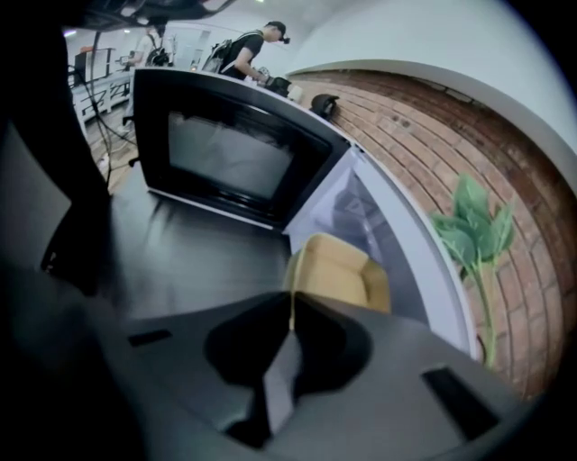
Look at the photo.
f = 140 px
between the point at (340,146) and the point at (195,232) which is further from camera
The point at (195,232) is further.
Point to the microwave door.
(233,148)
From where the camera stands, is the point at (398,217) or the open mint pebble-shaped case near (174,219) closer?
I don't see any open mint pebble-shaped case in this image.
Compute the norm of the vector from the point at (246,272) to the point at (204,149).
~22.9 centimetres
